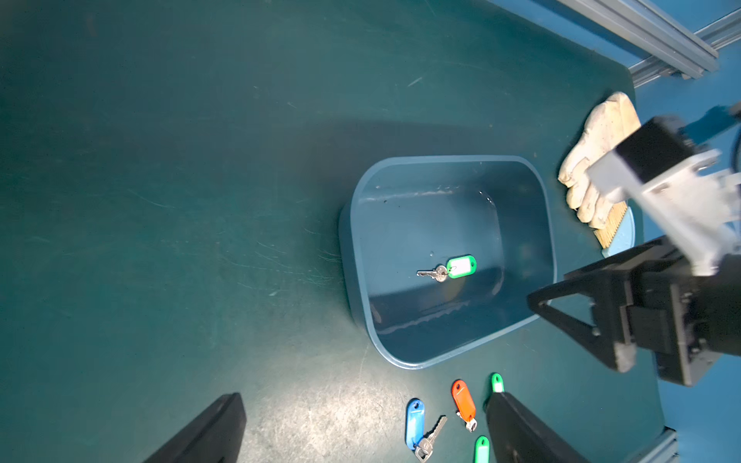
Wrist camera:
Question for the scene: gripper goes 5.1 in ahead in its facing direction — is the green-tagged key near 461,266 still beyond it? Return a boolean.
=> true
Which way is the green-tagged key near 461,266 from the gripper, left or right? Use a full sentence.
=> In this image, the green-tagged key near 461,266 sits on the gripper's right.
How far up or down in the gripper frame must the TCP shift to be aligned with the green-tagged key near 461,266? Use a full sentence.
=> For the arm to point straight at the green-tagged key near 461,266, its up/down shift in the end effector's frame is 3.0 in down.
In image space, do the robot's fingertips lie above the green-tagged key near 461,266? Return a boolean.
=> False.
